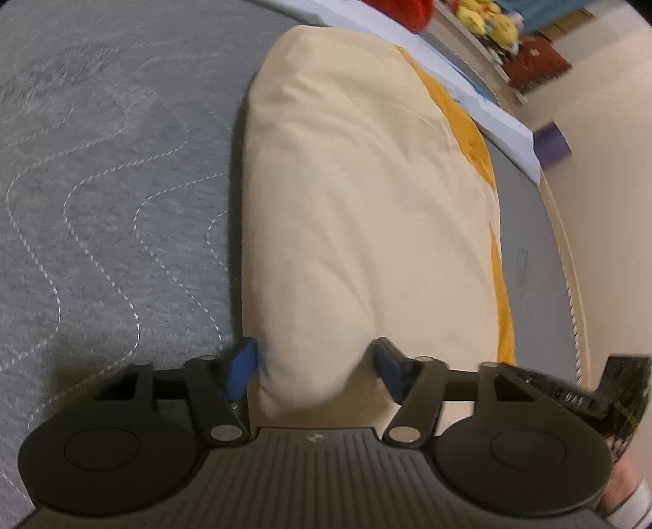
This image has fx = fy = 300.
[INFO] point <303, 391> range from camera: 12.0 cm
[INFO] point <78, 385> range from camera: 11.7 cm
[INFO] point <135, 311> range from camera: 15.0 cm
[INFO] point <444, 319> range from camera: 17.8 cm
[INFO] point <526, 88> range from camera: 101.3 cm
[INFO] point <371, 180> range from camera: 16.6 cm
